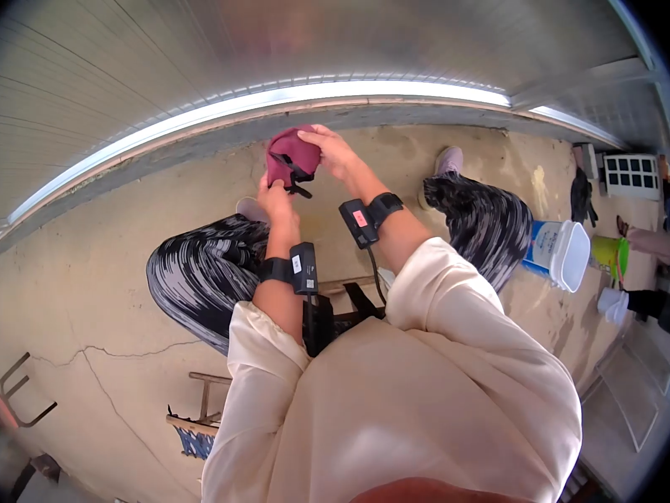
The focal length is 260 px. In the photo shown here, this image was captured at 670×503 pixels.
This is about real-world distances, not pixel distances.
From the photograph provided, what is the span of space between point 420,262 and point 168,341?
850 mm

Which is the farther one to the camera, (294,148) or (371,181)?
(294,148)

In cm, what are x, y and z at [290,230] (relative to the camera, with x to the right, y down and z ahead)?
(-7.0, -3.3, 39.6)

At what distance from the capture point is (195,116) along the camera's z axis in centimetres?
43.1

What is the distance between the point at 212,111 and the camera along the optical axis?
0.439 m

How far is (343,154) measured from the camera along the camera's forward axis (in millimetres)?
403

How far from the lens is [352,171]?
400mm

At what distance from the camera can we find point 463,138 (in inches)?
30.64

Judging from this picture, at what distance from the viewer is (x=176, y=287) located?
0.943 ft

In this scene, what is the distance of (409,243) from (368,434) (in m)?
0.245

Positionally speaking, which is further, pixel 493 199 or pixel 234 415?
pixel 493 199

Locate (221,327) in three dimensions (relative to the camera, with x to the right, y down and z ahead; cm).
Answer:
(-16.8, 11.3, 34.6)

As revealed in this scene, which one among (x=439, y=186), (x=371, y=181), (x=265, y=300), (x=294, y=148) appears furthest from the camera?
(x=439, y=186)

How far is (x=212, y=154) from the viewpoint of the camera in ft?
2.185

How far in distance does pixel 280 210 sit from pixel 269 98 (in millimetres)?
260

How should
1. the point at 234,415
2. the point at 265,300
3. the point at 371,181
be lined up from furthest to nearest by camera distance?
the point at 371,181 → the point at 265,300 → the point at 234,415

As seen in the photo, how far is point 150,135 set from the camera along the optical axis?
1.355 ft

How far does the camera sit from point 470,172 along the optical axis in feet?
2.625

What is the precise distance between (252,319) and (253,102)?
42.4 cm

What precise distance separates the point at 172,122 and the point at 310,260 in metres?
0.431

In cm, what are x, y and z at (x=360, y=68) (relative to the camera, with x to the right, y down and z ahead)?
(9.0, -57.5, 66.4)

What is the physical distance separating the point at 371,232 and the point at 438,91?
437 millimetres
